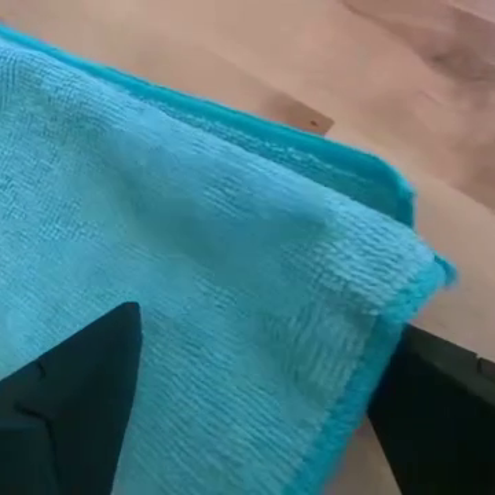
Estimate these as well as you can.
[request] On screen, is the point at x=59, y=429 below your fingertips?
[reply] yes
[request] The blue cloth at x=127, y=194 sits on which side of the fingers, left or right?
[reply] left
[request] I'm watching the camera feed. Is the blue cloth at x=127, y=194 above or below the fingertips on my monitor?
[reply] above
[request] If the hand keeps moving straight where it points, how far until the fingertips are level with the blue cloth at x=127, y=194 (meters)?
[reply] 0.03 m
